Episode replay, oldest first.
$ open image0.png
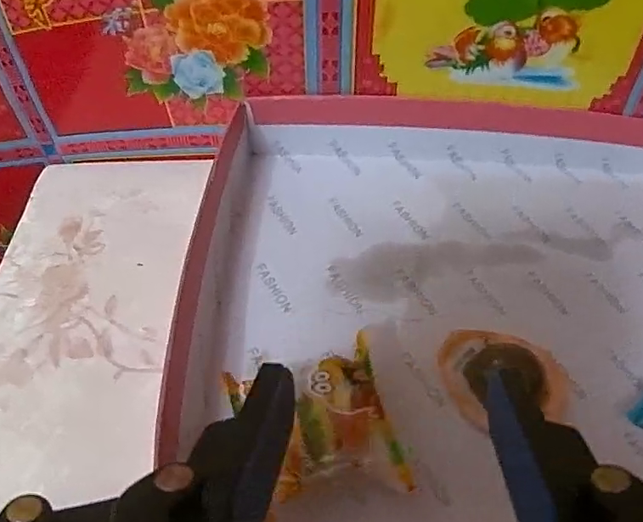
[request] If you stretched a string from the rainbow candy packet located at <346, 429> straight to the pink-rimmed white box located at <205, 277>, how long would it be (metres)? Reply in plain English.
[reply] Best guess: 0.07 m.
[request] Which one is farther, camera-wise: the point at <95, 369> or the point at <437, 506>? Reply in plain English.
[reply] The point at <95, 369> is further away.
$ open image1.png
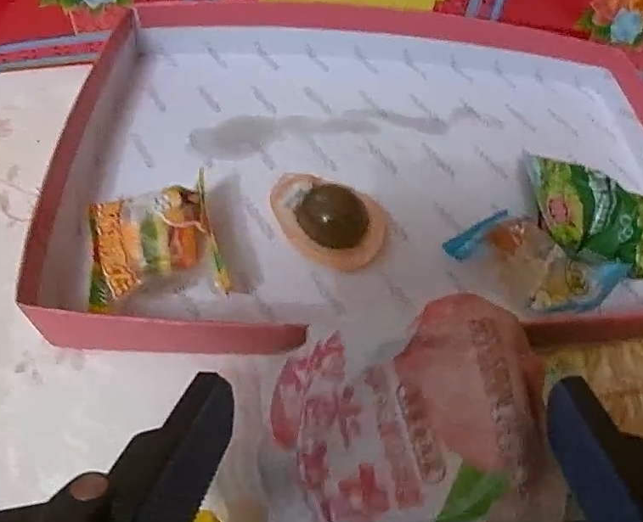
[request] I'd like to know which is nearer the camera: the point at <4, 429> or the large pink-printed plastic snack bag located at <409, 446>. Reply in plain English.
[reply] The large pink-printed plastic snack bag located at <409, 446> is closer.
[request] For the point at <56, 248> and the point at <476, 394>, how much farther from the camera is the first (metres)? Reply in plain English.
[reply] The point at <56, 248> sits 0.06 m further back.
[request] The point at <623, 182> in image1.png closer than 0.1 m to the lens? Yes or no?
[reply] No
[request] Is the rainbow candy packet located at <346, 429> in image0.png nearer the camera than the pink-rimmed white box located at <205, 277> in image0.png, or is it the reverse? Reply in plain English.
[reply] The rainbow candy packet is in front.
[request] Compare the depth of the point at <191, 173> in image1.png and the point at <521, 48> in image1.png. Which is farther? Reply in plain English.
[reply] The point at <521, 48> in image1.png, I'd say.
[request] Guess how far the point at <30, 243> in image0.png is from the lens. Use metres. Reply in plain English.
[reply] The point at <30, 243> in image0.png sits about 0.21 m away.
